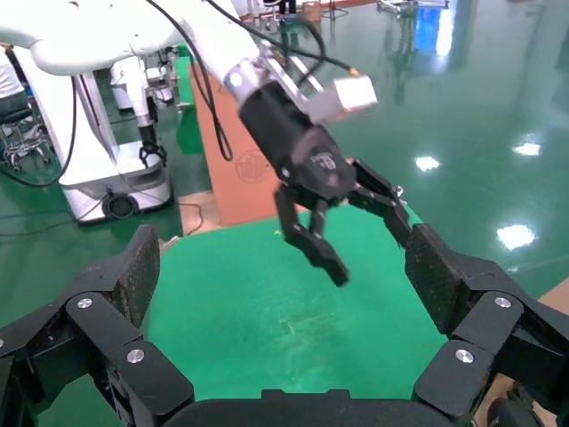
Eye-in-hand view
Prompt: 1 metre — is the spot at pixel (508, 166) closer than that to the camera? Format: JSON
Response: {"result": false}

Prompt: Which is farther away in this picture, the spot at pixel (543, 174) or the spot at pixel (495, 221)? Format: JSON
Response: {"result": "spot at pixel (543, 174)"}

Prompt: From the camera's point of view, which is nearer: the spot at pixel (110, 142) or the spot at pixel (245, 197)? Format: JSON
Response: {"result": "spot at pixel (245, 197)"}

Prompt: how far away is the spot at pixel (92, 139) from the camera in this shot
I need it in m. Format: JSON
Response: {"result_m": 1.82}

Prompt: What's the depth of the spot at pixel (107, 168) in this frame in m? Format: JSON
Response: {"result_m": 1.91}

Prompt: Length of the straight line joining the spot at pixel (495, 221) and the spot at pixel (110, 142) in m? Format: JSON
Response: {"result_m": 1.84}

